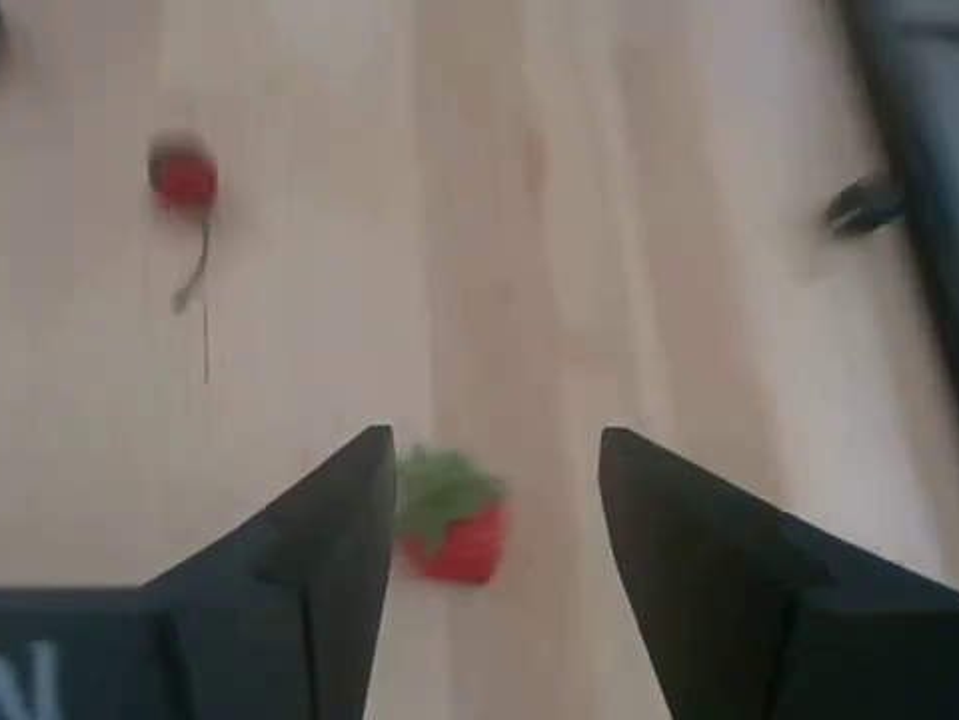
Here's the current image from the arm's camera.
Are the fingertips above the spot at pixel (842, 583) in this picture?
yes
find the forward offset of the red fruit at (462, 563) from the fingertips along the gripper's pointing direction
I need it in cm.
6.3 cm
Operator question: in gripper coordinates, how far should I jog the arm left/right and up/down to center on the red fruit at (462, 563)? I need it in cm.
0.1 cm to the right / 6.8 cm down
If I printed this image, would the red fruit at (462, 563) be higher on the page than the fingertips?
no
